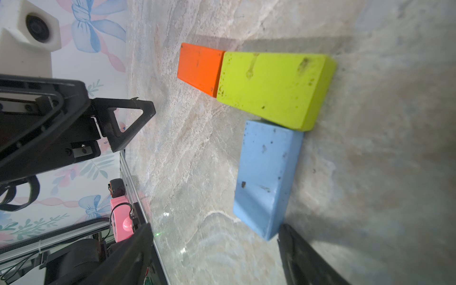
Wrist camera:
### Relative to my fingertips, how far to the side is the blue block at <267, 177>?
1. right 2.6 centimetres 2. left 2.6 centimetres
1.

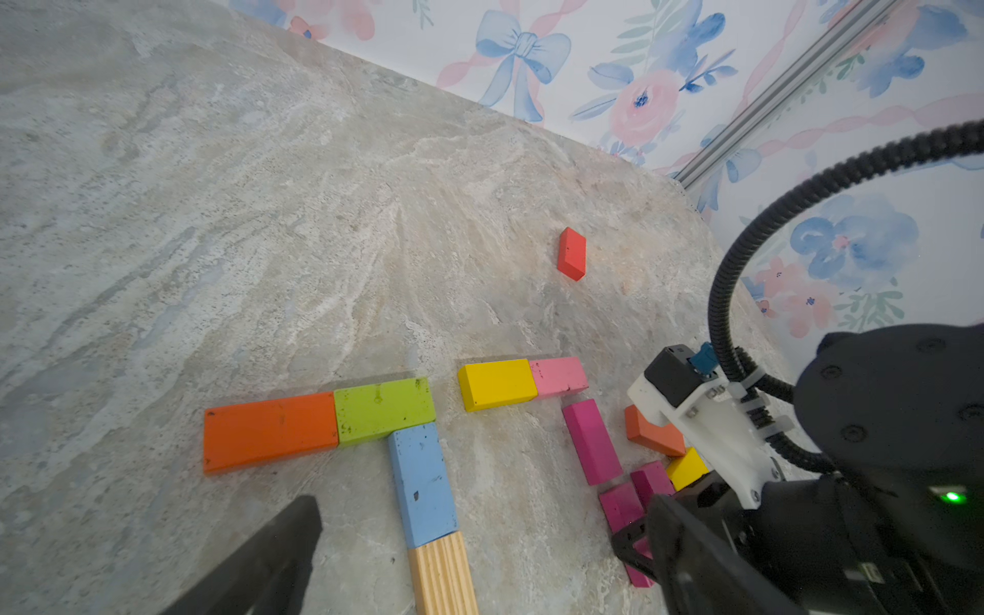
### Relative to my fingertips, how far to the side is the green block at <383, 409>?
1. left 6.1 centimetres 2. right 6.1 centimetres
1.

